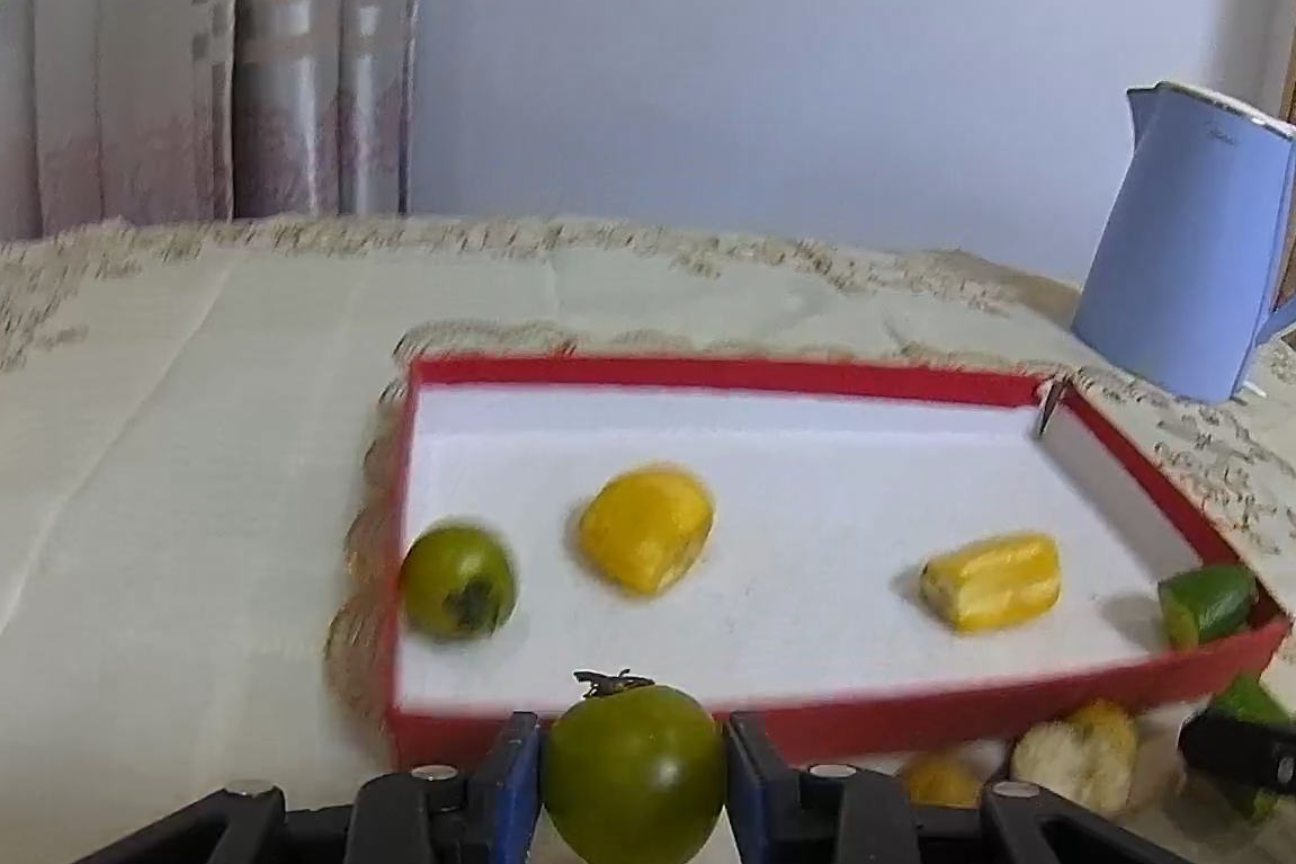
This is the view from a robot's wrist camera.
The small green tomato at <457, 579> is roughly 3.3 cm across.
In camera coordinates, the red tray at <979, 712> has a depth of 21.7 cm.
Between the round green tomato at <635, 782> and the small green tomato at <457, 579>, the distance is 11.3 cm.
